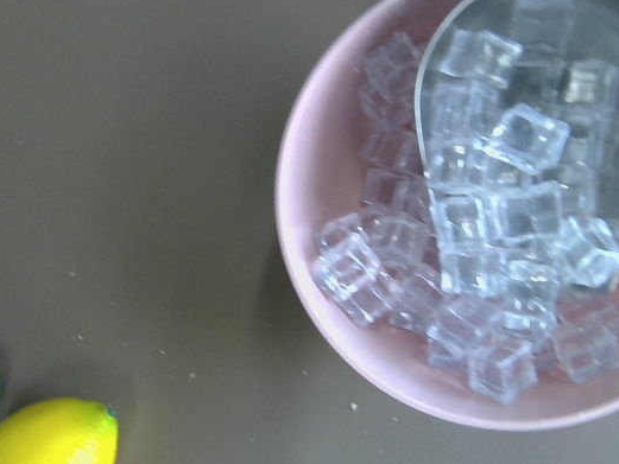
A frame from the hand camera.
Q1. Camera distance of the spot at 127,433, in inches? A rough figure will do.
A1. Roughly 13in.

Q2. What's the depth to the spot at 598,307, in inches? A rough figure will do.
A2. Roughly 10in.

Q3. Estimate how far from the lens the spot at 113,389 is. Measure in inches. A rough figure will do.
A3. Roughly 13in.

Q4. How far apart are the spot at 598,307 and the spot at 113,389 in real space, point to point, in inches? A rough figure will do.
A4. Roughly 11in.

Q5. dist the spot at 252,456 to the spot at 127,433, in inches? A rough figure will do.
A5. Roughly 3in.

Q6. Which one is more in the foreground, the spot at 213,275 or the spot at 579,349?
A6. The spot at 579,349.

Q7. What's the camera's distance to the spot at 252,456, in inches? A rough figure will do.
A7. Roughly 13in.

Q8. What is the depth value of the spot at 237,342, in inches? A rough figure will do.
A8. Roughly 13in.

